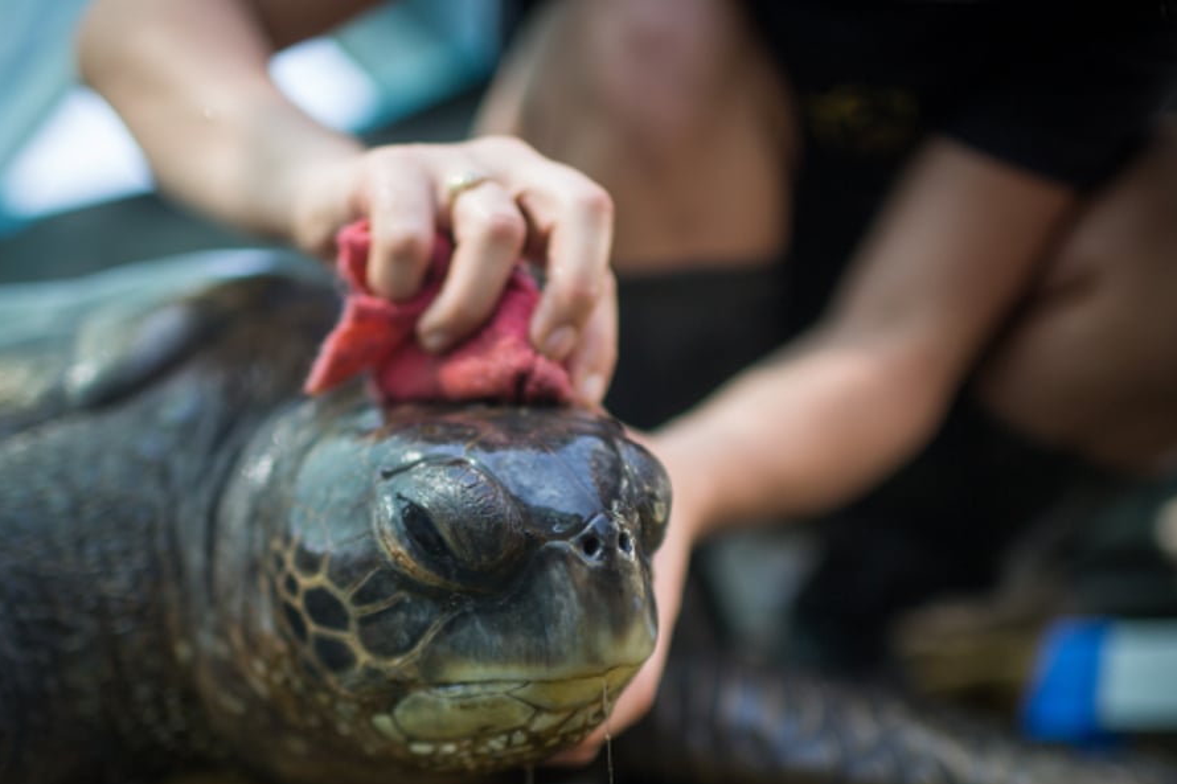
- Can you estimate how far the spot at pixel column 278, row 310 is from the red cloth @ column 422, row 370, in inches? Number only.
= 8.2
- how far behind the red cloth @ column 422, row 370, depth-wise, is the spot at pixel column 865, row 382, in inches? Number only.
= 10.4
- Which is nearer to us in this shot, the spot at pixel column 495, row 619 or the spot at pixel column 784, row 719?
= spot at pixel column 495, row 619
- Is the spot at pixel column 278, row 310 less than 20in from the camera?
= Nope
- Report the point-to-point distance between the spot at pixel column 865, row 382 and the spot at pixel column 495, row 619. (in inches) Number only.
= 16.4
